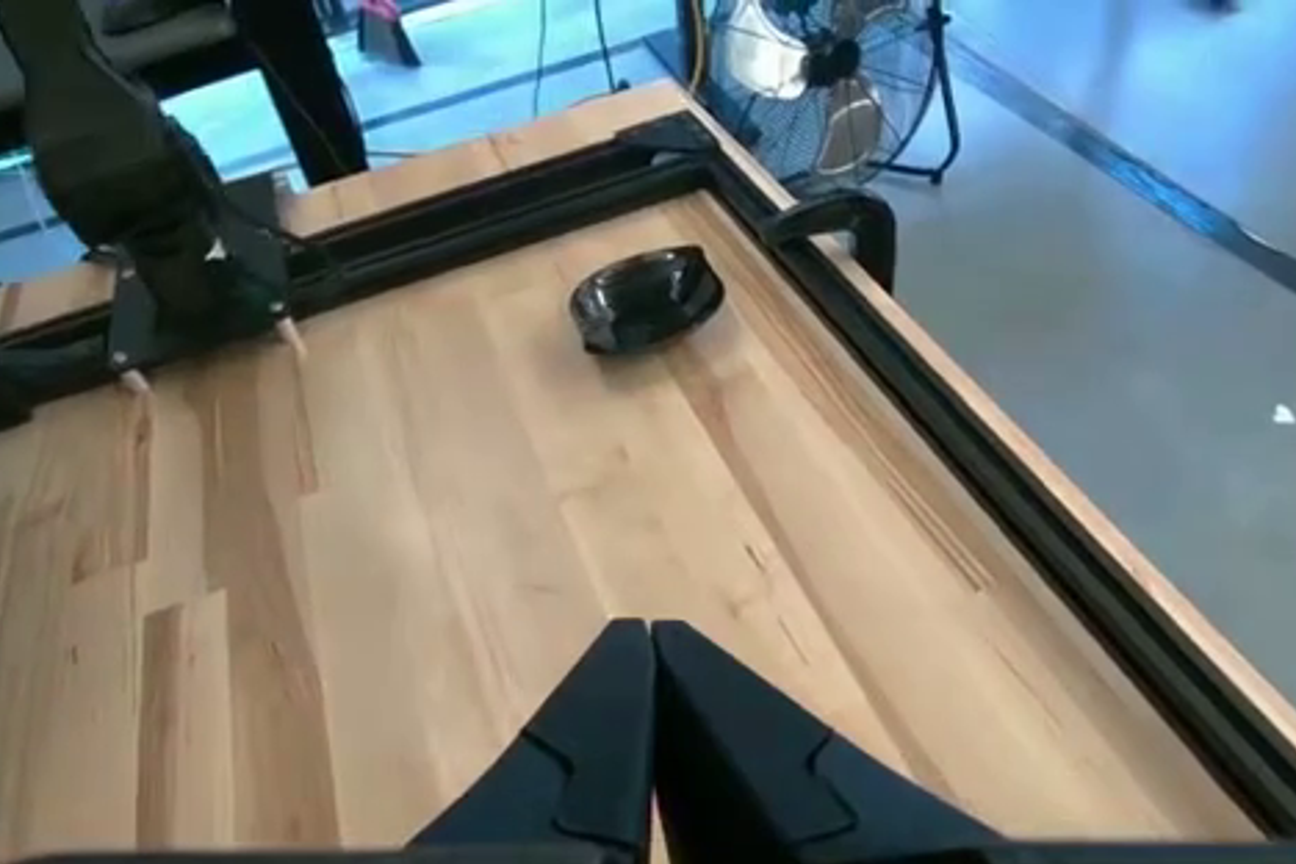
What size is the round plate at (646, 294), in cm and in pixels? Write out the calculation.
Physical span ≈ 8.9 cm
Opposite edges: (576, 325), (716, 274)
Apparent span = √((716 - 576)² + (325 - 274)²) = 149 px
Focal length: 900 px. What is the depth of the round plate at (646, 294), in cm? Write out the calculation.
Depth = focal length · physical span / apparent span = 900 · 8.9 / 149 = 53.8 cm
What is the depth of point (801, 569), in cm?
41.5
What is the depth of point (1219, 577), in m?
1.334
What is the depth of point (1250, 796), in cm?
31.4
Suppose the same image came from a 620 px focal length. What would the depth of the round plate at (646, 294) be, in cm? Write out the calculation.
Depth = focal length · physical span / apparent span = 620 · 8.9 / 149 = 37.0 cm
